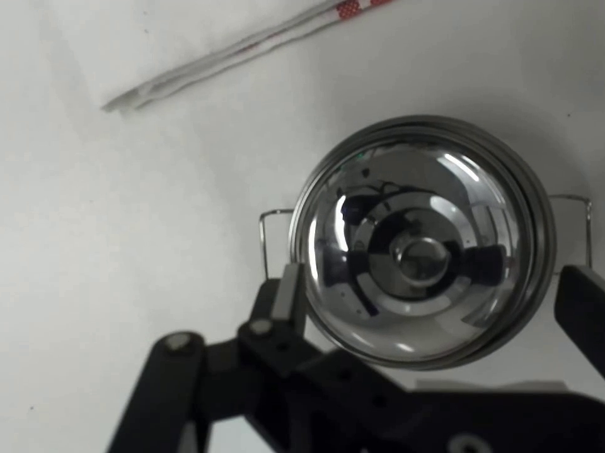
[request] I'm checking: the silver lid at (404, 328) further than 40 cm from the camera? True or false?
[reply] False.
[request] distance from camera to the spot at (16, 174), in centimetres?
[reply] 24.3 cm.
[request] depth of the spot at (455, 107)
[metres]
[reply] 0.194 m.
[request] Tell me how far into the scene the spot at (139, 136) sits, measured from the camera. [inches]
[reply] 8.9 in.
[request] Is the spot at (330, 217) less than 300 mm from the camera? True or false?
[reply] True.
